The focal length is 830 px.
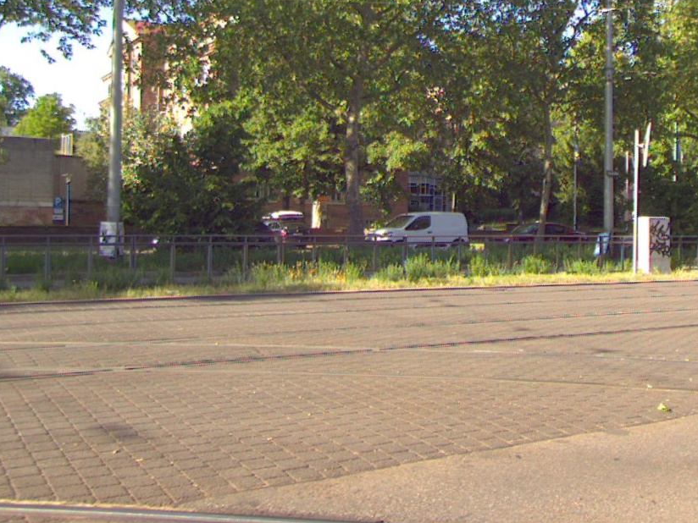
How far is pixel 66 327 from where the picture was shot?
937cm

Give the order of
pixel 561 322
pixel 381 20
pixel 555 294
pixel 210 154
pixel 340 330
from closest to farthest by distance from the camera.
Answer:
1. pixel 340 330
2. pixel 561 322
3. pixel 555 294
4. pixel 210 154
5. pixel 381 20

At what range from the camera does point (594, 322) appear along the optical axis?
415 inches

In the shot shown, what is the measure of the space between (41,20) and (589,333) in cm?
2587

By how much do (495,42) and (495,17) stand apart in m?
4.24

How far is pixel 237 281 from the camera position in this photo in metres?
14.4

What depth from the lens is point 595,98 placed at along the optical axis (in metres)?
33.4

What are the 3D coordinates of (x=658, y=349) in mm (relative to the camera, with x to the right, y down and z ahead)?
(3193, 868, 8683)

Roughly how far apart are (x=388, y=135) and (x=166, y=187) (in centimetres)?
2201

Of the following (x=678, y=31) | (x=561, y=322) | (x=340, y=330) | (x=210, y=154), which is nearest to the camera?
(x=340, y=330)

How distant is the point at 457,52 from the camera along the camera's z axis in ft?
96.1

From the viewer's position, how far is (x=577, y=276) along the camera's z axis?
17.7 metres

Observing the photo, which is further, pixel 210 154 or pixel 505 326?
pixel 210 154

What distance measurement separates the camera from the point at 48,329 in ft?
30.1

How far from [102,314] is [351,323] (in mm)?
3178

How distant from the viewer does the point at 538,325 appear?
9971 millimetres

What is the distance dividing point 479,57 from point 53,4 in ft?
58.4

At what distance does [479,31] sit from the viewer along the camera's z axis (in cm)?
3150

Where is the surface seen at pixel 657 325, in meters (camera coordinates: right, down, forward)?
(3.79, 0.74, 10.31)

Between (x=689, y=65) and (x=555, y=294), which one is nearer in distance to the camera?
(x=555, y=294)

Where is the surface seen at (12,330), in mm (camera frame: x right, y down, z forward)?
(-3631, 708, 9128)

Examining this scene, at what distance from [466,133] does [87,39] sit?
2482 cm
